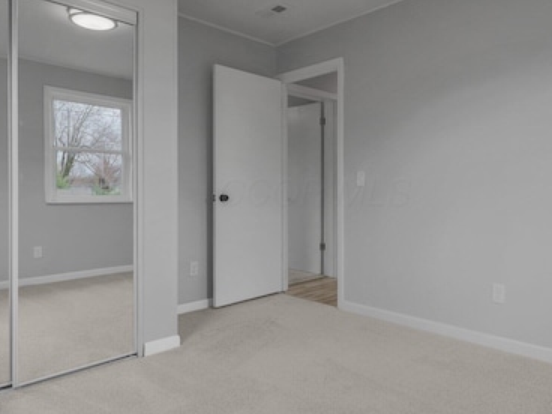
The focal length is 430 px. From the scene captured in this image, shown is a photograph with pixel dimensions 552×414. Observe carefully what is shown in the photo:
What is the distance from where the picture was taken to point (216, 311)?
3.78 meters

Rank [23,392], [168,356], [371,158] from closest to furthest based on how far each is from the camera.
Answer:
[23,392], [168,356], [371,158]

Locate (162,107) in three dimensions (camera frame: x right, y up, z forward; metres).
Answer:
(-0.71, 0.64, 2.81)

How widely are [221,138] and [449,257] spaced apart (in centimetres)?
213

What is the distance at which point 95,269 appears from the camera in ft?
8.76

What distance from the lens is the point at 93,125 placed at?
2.60 meters

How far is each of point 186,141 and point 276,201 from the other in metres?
1.04

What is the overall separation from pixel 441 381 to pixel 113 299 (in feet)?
6.43

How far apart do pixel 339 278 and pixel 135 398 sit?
199 centimetres

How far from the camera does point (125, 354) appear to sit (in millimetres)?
2763

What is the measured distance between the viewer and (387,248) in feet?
11.1

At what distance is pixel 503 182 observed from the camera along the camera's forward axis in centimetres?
267

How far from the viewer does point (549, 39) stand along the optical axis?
2.42m

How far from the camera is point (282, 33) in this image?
13.2 ft

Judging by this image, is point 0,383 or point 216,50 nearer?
point 0,383

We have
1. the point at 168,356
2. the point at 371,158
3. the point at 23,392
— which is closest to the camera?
the point at 23,392

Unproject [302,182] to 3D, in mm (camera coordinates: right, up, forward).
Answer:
(341, 312, 5327)

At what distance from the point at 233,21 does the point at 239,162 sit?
4.06 ft

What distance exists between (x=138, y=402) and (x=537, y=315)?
2.31 metres

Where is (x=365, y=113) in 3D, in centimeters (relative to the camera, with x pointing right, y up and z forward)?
(75, 78, 351)

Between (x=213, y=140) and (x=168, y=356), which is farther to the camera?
(x=213, y=140)

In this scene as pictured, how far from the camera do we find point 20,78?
2348 mm

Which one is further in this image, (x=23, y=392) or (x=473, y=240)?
(x=473, y=240)
